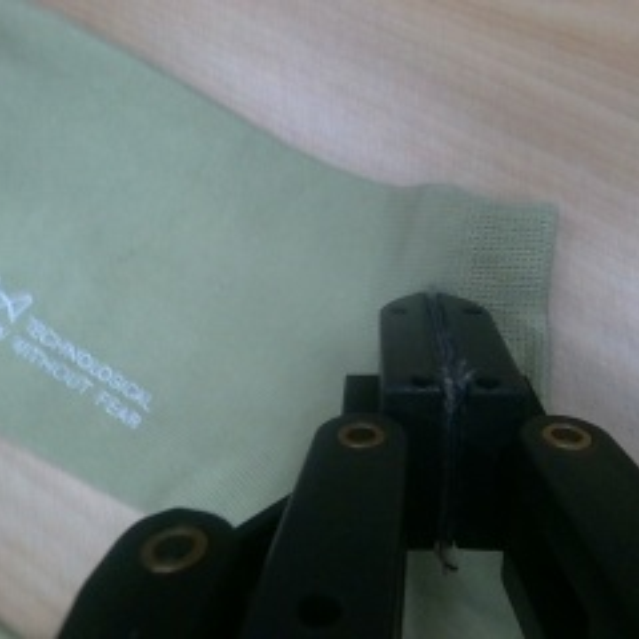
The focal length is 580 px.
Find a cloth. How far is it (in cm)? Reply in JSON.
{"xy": [121, 272], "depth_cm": 11.9}
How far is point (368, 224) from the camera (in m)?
0.120
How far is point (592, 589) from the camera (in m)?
0.053
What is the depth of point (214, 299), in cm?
11.8
